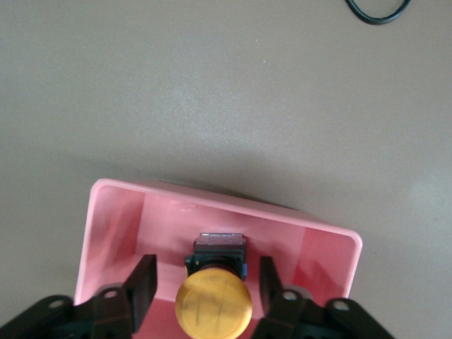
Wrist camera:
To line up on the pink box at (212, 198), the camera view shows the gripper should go up.
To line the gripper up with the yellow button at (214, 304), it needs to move 4 mm to the right.
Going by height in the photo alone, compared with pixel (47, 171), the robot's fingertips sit lower.
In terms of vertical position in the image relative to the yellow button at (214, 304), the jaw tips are further up.
